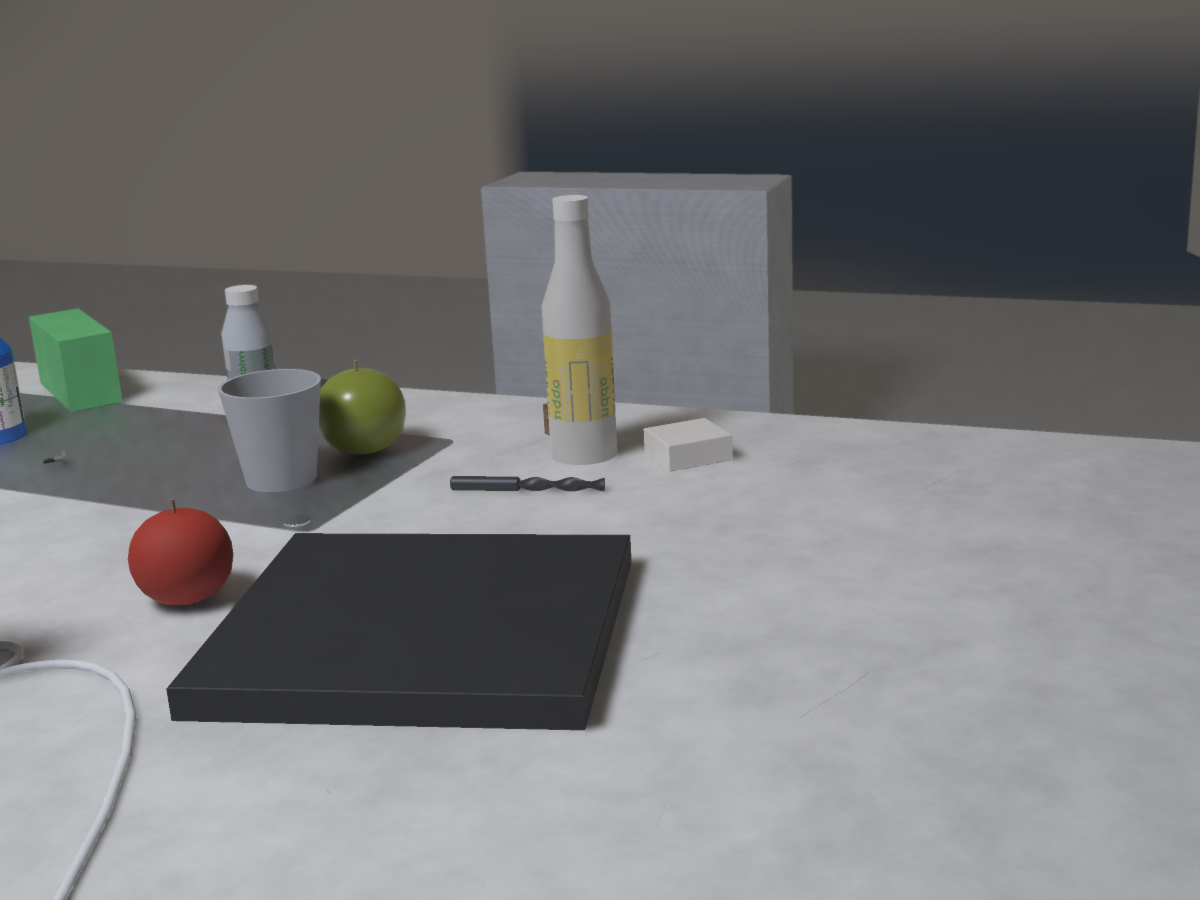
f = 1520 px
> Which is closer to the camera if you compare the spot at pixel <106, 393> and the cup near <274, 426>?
the cup near <274, 426>
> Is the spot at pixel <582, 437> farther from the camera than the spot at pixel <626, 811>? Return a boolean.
true
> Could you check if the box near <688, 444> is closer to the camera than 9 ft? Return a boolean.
true
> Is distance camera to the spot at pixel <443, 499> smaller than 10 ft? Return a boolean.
true
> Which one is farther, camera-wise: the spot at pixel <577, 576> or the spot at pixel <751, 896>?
the spot at pixel <577, 576>
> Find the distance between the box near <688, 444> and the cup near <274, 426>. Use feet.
1.2 ft
